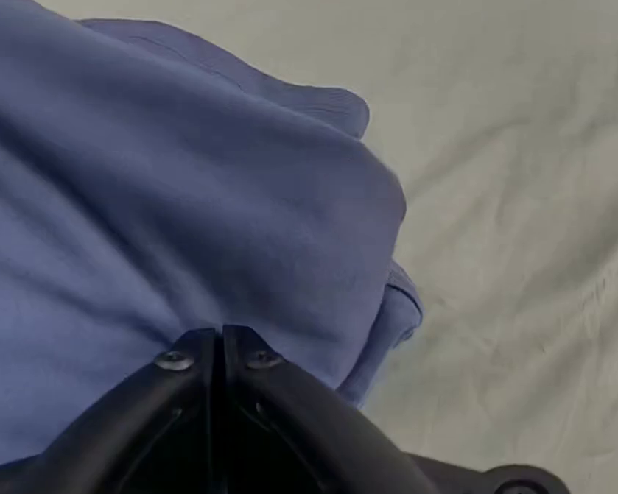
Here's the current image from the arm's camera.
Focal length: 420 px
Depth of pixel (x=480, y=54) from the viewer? About 216 millimeters.
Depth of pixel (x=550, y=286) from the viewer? About 155 millimeters.
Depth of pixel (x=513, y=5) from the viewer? About 259 millimeters.
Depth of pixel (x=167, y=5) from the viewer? About 196 millimeters.
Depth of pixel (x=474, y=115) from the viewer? About 188 millimeters.
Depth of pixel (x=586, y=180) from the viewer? About 182 millimeters.
